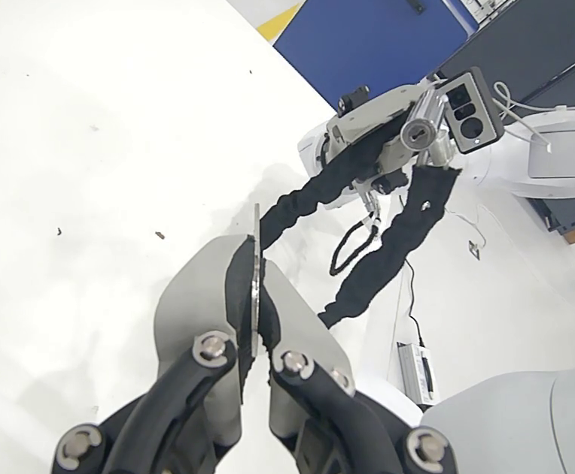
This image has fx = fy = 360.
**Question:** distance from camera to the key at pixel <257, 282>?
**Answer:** ~4.6 inches

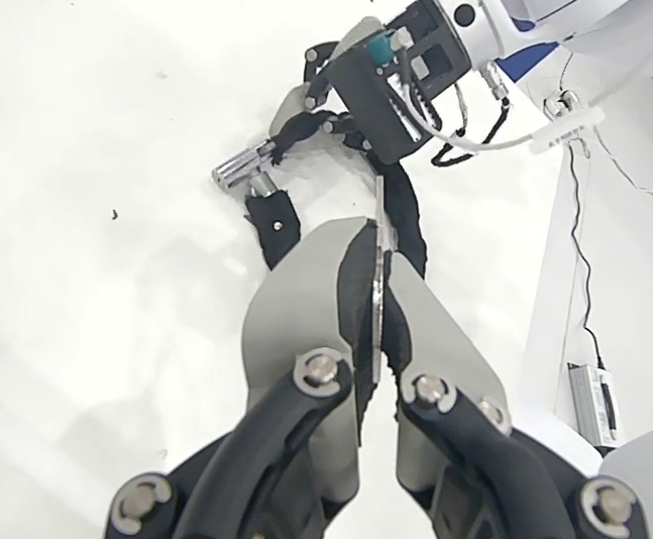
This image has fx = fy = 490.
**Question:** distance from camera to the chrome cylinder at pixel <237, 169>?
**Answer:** ~14.4 inches

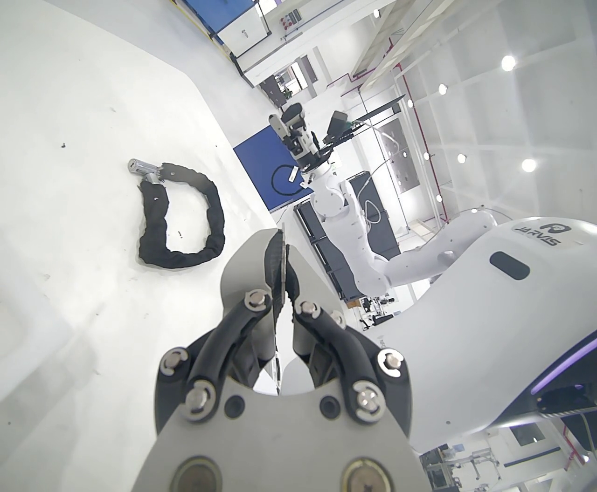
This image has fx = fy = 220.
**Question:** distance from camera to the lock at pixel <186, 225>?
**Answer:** ~14.3 inches

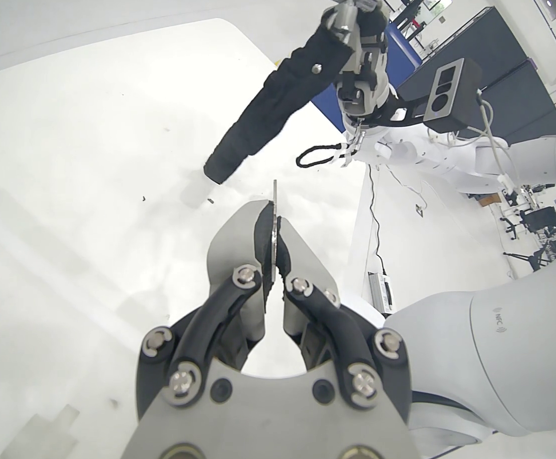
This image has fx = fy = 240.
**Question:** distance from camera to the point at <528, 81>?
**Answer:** ~108.0 inches

